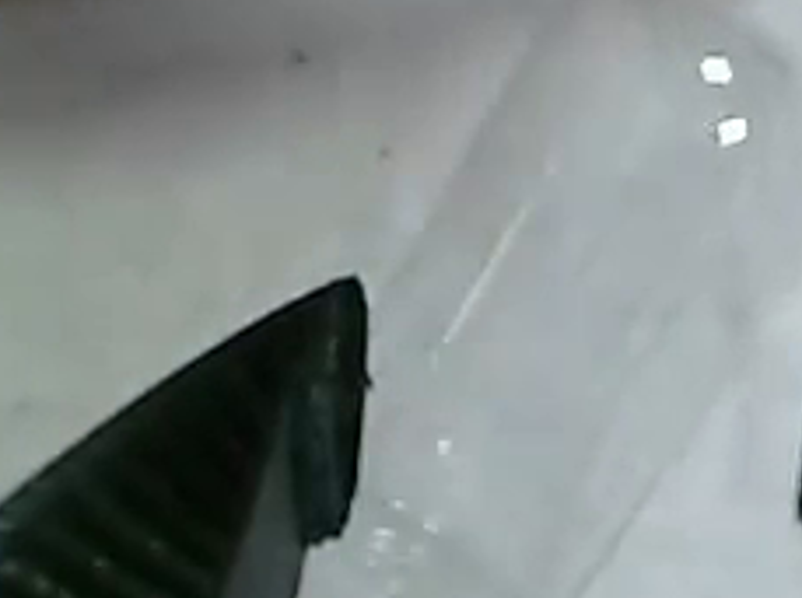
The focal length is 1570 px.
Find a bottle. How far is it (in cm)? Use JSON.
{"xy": [649, 183], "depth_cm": 21.4}
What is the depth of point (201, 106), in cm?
23.3
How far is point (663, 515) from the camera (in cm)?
21.8
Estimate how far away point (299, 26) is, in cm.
22.7
